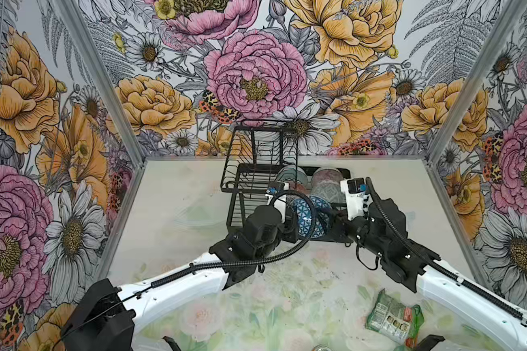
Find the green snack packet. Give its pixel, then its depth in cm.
(400, 322), 80.5 cm
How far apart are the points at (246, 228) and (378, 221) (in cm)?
25.5
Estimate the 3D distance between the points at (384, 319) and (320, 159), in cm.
67.4
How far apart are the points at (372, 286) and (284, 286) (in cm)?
25.9
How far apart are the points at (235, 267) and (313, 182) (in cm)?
58.9
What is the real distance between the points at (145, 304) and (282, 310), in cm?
49.3
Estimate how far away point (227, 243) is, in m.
0.612
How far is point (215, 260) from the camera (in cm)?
56.6
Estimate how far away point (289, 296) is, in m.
0.884
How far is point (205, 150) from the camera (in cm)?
125.9
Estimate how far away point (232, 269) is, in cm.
56.0
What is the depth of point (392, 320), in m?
0.808
